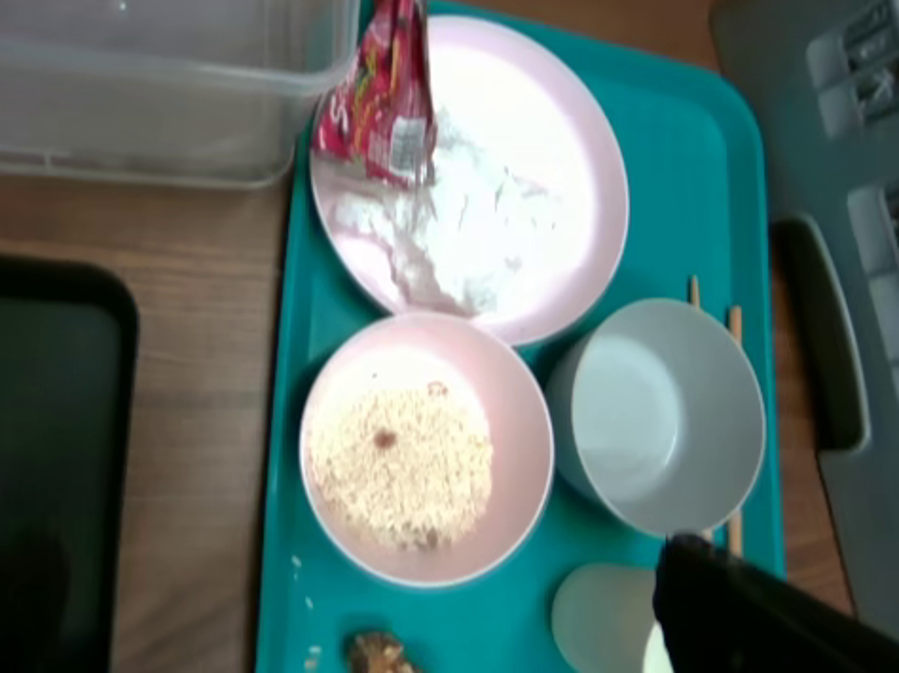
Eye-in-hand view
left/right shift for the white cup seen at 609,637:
114mm to the right.
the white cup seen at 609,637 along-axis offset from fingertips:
123mm.
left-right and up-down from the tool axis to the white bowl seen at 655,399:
171mm to the right and 119mm down.
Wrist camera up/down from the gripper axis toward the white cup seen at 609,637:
Down.
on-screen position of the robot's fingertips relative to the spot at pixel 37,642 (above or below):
Above.
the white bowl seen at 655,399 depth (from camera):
361mm.
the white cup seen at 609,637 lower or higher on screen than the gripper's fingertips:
Lower.
